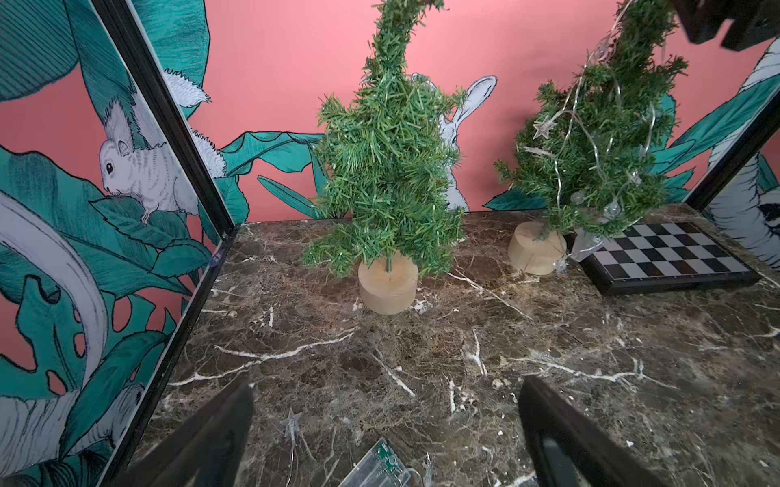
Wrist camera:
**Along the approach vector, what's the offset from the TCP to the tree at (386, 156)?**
About 0.225m.

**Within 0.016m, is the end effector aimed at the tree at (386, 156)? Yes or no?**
No.

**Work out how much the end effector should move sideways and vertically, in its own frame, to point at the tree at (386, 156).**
Right by 0.003m; up by 0.030m.

